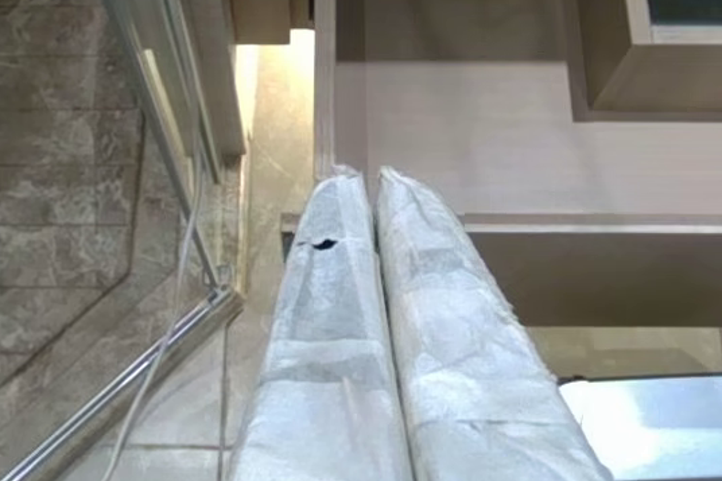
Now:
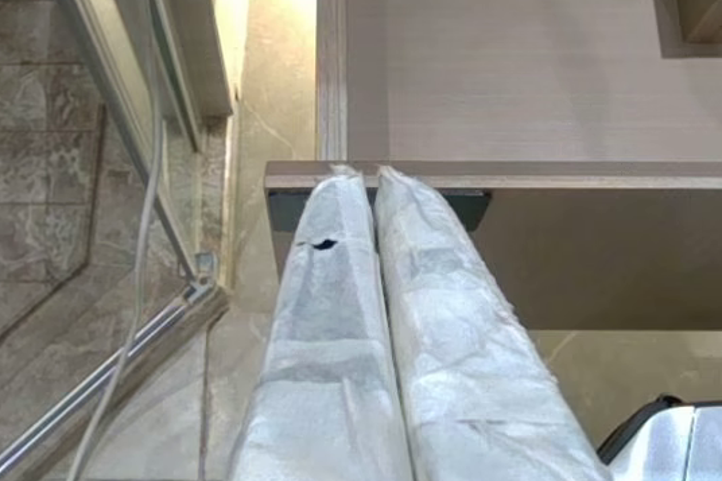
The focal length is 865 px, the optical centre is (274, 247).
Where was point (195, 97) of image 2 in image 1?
[217, 139]
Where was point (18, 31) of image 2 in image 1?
[69, 82]
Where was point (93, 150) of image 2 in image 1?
[133, 181]
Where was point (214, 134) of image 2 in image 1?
[231, 169]
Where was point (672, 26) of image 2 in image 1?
[582, 97]
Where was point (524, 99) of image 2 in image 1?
[469, 153]
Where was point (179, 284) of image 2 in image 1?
[204, 290]
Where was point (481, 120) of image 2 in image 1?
[437, 169]
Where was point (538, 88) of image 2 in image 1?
[480, 145]
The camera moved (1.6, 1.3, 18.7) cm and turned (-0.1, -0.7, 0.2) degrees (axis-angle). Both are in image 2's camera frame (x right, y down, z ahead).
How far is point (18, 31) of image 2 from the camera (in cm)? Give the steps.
In image 1: (69, 82)
Lens distortion: small
Without the rotation = (69, 82) rotated by (0.1, 0.7, -0.2) degrees = (79, 82)
Disparity in x = 79 − 18 = 61 px
Pixels from centre = 79 − 274 = -195 px
Depth = (focal length × move right − pixels from centre × move ahead) ÷ disparity = (865 × 1.6 − (-195) × 18.7) ÷ 61 = (1384 − (-3646.5)) ÷ 61 = 5030.5 ÷ 61 = 82.5 cm
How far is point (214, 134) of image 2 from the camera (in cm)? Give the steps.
In image 1: (231, 169)
Lens distortion: small
Without the rotation = (231, 169) rotated by (0.1, 0.7, -0.2) degrees = (241, 168)
Disparity in y = 168 − 134 = 34 px
Pixels from centre = 168 − 247 = -79 px
Depth = (focal length × move down − pixels from centre × move ahead) ÷ disparity = (865 × 1.3 − (-79) × 18.7) ÷ 34 = (1124.5 − (-1477.3)) ÷ 34 = 2601.8 ÷ 34 = 76.5 cm
